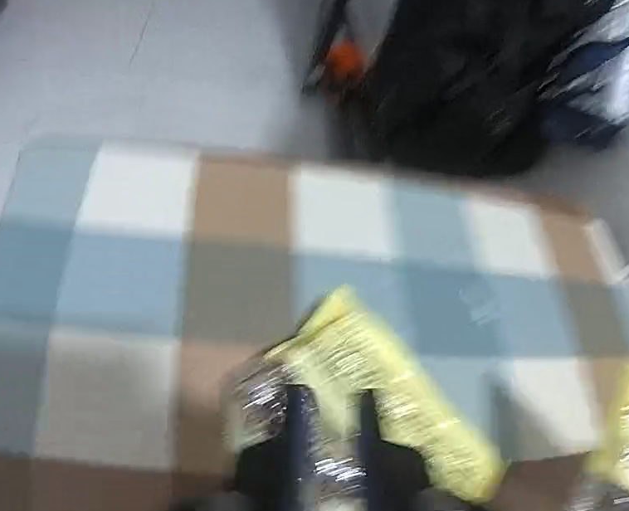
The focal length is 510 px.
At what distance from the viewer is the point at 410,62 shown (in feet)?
1.692

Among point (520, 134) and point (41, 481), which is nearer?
point (41, 481)

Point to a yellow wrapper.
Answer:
[395,395]

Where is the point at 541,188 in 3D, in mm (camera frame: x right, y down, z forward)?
(253, -77, 531)

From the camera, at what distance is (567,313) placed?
321 millimetres

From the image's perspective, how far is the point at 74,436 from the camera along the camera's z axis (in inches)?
7.74

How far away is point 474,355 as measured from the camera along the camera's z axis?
281mm

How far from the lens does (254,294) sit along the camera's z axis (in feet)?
0.875

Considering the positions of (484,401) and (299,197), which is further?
(299,197)

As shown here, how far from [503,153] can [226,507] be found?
477 mm

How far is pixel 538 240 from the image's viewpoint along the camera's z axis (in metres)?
0.355

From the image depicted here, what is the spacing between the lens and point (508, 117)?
1.460ft

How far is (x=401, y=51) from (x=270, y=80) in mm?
630

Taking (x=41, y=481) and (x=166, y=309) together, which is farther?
(x=166, y=309)

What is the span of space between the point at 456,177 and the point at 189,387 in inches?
15.32

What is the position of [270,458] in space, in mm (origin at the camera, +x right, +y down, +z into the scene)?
(-9, 40, 95)

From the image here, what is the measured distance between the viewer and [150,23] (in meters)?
1.161

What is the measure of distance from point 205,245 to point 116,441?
11.6cm
